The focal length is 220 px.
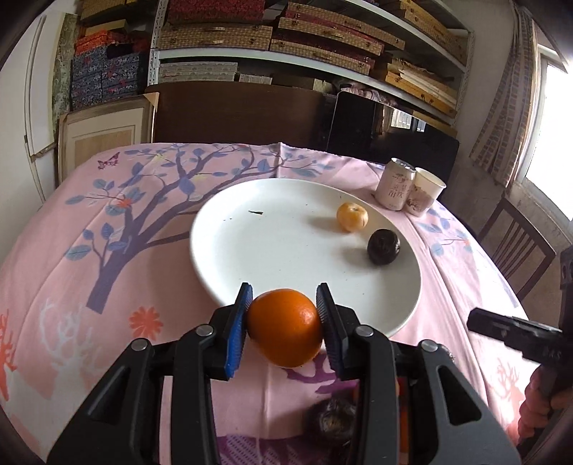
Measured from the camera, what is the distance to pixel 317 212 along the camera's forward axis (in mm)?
316

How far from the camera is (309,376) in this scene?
0.15 metres

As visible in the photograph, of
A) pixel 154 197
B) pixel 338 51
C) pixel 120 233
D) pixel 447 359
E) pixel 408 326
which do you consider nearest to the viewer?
pixel 447 359

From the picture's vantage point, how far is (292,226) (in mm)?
282

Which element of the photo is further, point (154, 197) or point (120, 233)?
point (154, 197)

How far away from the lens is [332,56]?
0.80 m

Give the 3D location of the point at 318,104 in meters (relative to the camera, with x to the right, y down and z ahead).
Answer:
(0.175, -0.649, 0.946)

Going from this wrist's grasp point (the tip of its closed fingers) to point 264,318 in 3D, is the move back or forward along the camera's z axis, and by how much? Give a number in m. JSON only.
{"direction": "back", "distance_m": 0.036}

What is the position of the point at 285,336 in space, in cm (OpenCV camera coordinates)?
(0.1, 4.4, 8.9)

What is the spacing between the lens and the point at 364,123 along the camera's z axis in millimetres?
943

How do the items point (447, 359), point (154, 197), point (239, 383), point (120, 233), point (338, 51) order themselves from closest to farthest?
1. point (447, 359)
2. point (239, 383)
3. point (120, 233)
4. point (154, 197)
5. point (338, 51)

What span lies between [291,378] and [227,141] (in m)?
1.05

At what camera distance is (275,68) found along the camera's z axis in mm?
951

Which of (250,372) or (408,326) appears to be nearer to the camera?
(250,372)

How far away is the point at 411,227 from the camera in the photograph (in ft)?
1.15

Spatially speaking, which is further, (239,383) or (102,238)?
(102,238)

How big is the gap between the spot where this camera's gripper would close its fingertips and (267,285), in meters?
0.08

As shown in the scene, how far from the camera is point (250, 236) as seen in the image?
0.830ft

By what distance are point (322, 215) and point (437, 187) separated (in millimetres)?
243

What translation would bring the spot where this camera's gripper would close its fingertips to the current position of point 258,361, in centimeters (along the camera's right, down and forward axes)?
(-1.9, 6.3, 2.0)

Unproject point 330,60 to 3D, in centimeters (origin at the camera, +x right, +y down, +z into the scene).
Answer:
(23.2, -86.4, 81.2)

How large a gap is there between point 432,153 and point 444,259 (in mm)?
1180

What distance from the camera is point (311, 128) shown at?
1.01 metres

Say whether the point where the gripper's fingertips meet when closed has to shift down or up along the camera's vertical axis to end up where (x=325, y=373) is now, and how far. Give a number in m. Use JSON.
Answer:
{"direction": "down", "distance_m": 0.077}

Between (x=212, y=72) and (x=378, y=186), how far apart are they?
0.96m

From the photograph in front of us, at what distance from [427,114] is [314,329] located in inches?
61.57

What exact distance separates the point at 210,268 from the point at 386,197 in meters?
0.34
